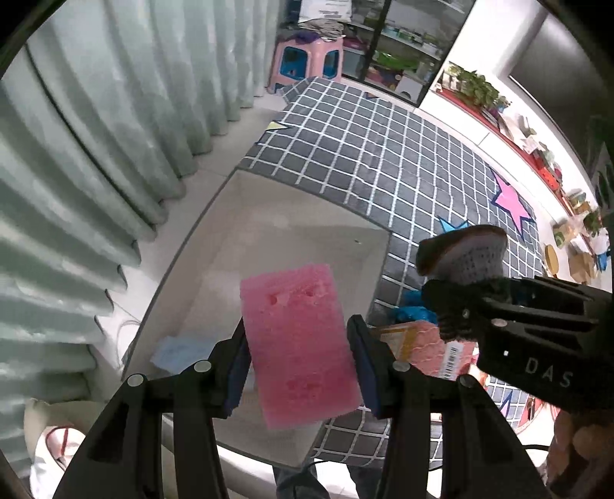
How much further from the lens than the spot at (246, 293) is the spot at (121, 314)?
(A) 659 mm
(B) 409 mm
A
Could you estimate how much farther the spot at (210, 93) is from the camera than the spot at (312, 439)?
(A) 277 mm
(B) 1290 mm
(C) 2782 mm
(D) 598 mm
D
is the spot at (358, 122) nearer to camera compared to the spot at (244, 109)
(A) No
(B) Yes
B
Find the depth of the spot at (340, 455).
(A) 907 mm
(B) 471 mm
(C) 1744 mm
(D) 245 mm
D
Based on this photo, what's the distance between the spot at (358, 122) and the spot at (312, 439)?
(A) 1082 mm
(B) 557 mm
B
